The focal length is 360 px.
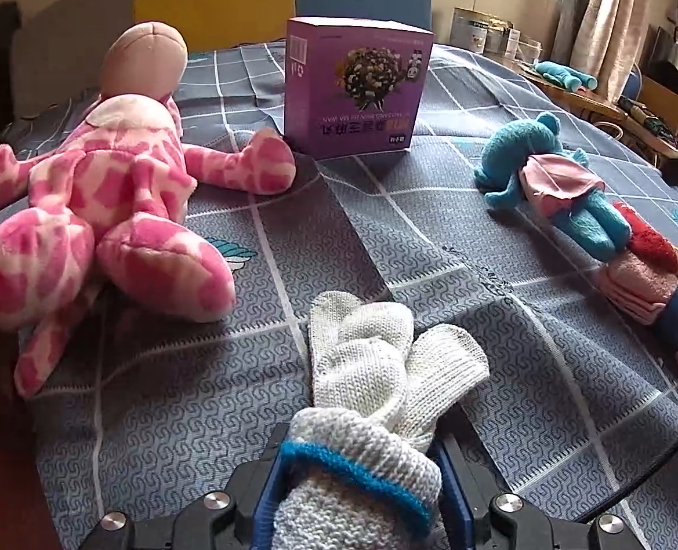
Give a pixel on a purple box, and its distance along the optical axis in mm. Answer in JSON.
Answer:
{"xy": [356, 86], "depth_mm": 247}

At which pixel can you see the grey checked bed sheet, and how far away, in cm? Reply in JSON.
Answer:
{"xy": [479, 213], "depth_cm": 24.7}

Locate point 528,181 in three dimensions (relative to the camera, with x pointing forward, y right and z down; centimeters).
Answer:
(22.2, 13.1, -7.1)

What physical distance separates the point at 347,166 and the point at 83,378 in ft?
0.773

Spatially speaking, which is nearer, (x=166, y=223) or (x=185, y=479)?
(x=185, y=479)

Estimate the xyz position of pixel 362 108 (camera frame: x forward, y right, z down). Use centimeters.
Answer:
(26.4, 1.6, -13.5)

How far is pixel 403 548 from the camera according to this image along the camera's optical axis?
7.1 cm

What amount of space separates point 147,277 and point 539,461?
17.0cm

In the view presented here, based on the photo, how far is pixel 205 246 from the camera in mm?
134

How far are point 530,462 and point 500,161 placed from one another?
0.229 metres

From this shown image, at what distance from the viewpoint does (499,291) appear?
0.155 metres

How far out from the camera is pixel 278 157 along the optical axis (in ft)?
0.728

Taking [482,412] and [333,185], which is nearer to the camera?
[482,412]

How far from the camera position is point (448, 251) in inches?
8.13

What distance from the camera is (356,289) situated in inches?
6.84

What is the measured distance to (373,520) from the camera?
72 mm

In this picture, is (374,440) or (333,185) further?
(333,185)

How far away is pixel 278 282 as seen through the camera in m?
0.177

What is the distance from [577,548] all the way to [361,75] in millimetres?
289

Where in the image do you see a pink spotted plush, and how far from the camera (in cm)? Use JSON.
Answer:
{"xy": [91, 207], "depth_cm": 13.1}
